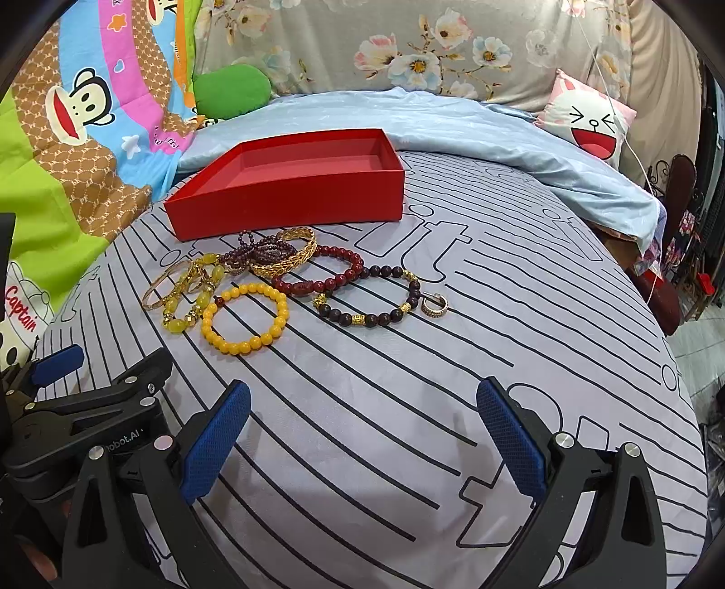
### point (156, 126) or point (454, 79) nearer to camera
Point (156, 126), I think.

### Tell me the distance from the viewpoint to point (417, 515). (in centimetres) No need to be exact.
It's roughly 9 cm from the lens.

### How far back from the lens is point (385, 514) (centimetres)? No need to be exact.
Depth: 10 cm.

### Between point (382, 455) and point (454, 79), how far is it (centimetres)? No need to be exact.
It comes to 131 cm.

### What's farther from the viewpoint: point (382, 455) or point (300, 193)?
I think point (300, 193).

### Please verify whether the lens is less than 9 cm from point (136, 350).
No

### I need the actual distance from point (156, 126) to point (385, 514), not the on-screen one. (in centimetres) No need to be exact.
Somewhere around 78 cm.

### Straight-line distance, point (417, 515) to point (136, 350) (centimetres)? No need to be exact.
My estimate is 21 cm.

